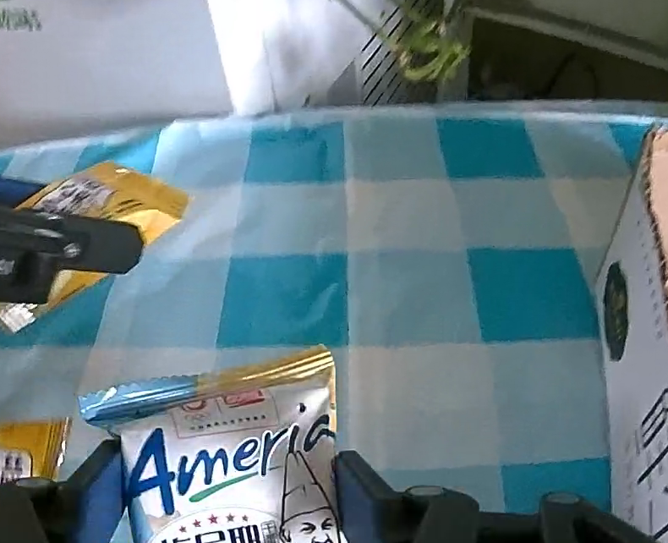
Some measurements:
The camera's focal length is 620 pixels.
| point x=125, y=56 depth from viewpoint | 374 mm. |
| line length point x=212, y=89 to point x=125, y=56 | 67 mm. |
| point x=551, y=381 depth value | 242 mm. |
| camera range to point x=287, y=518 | 122 mm. |
